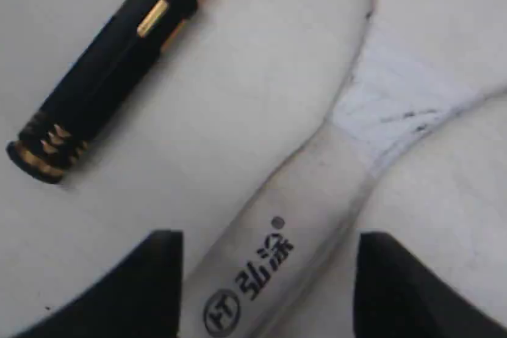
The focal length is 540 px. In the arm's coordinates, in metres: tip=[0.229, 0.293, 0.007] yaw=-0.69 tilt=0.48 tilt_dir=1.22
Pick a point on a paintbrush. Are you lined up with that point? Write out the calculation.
Paintbrush: at (307, 190)
Spot straight below the gripper: (284, 257)
Offset right in the image ≈ 0.006 m
Offset up in the image ≈ 0.018 m
Image right, in the arm's axes = (cos(yaw), sin(yaw)) = (cos(-0.69), sin(-0.69)) = (0.771, -0.637)
Image up, in the arm's axes = (-sin(yaw), cos(yaw)) = (0.637, 0.771)
Move = offset right × image right + offset up × image up = 0.006 × (0.771, -0.637) + 0.018 × (0.637, 0.771) = (0.016, 0.010) m
Goal = tip + move = (0.229, 0.293) + (0.016, 0.010) = (0.245, 0.303) m
Distance to move = √(0.016² + 0.010²) = 0.019 m
Lined up (within 0.02 m)? 0.019 < 0.02, so yes
